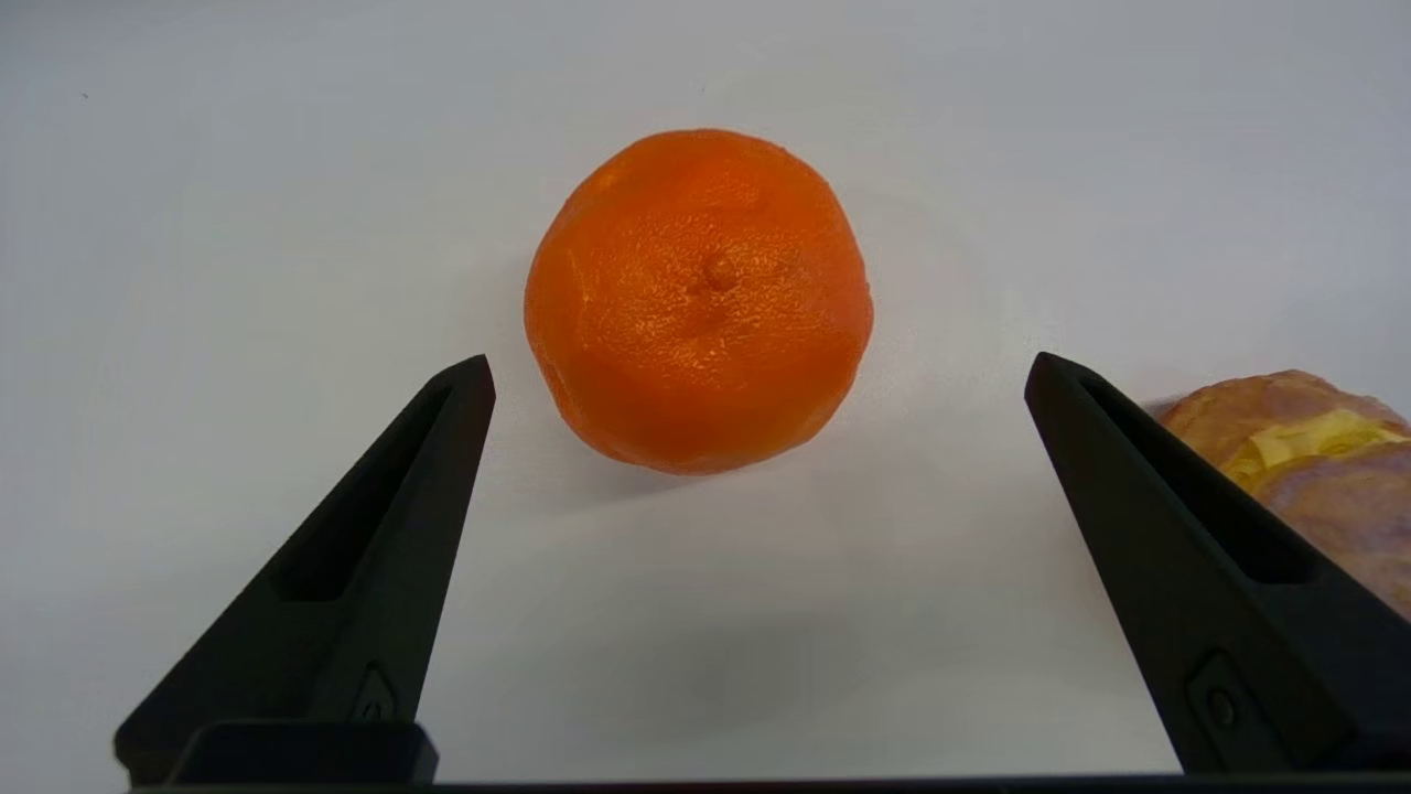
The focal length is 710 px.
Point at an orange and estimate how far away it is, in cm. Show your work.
Position in the image: (700, 298)
Opposite edges: (630, 145), (764, 459)
Span in the image = sqrt((764 - 630)^2 + (459 - 145)^2) = 341 px
Physical span ≈ 6.8 cm
Depth = focal length * physical span / span in the image = 710 * 6.8 / 341 = 14.2 cm
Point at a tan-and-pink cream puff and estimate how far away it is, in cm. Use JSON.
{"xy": [1301, 463], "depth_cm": 15.5}
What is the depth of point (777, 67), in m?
0.210
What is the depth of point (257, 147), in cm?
20.4
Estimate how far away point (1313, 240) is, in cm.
21.0
